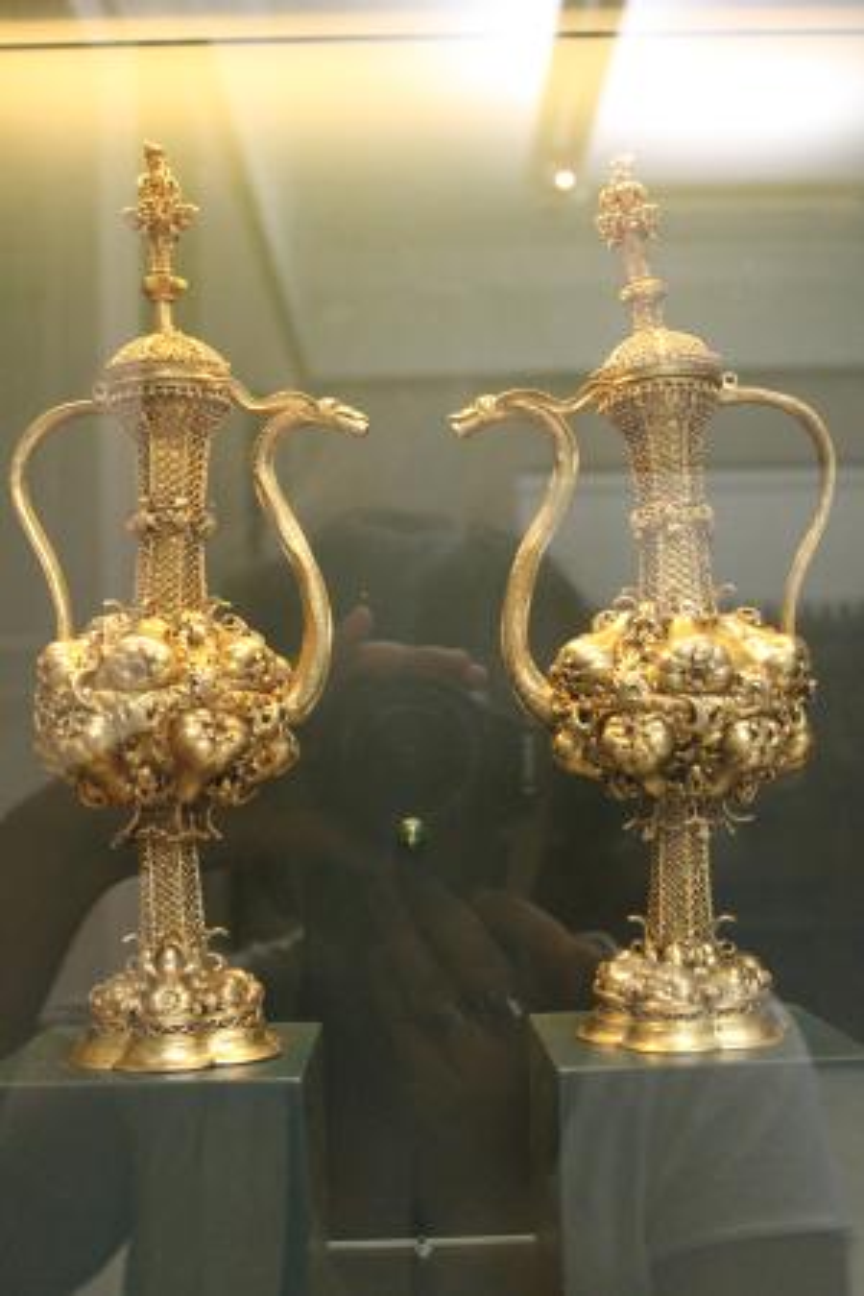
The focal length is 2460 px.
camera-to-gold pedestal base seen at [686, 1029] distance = 111 centimeters.
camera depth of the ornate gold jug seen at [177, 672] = 109 centimeters.
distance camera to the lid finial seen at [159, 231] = 117 centimeters.
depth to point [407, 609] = 128 centimeters.
